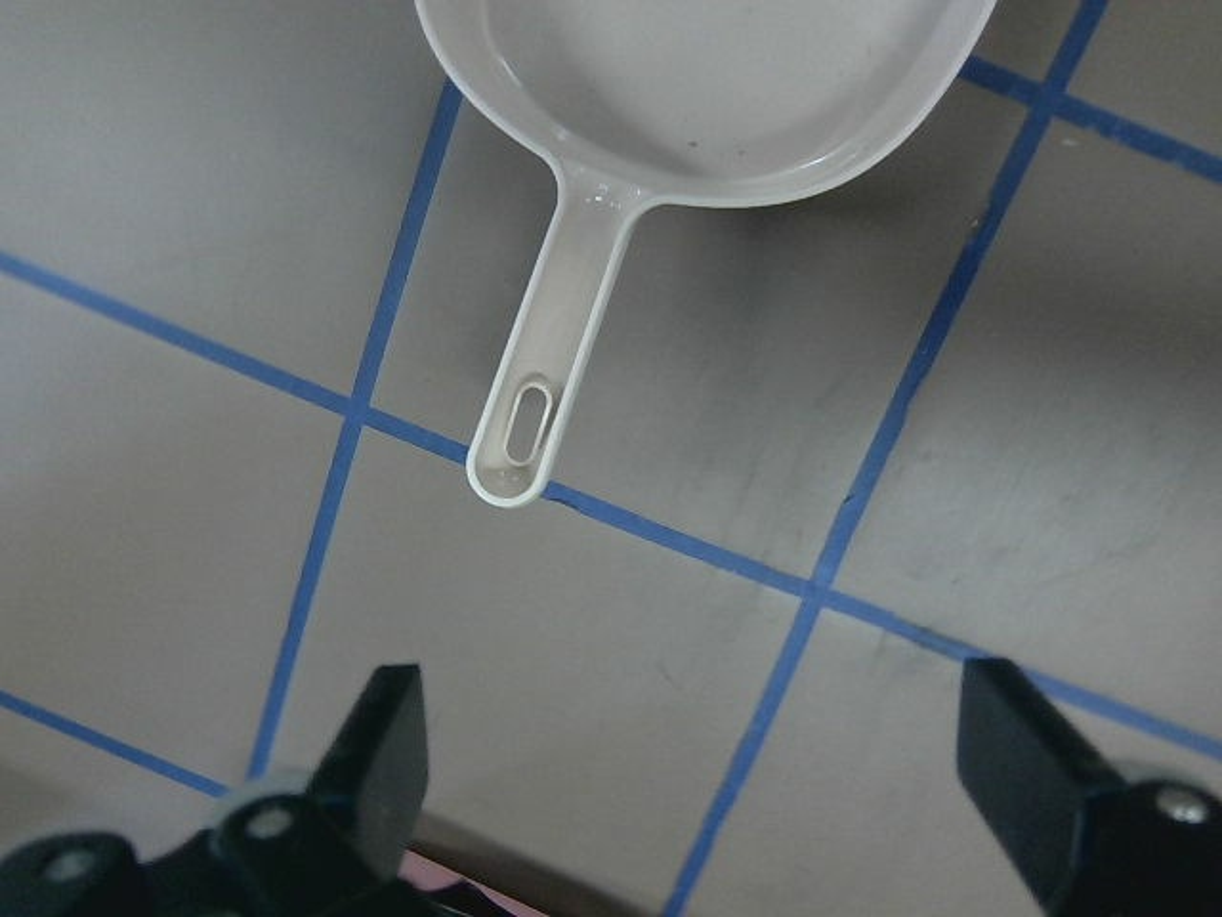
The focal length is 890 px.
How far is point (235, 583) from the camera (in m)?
0.463
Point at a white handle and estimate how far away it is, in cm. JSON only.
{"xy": [562, 276], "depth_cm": 33.3}
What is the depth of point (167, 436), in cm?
44.9
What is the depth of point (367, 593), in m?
0.456
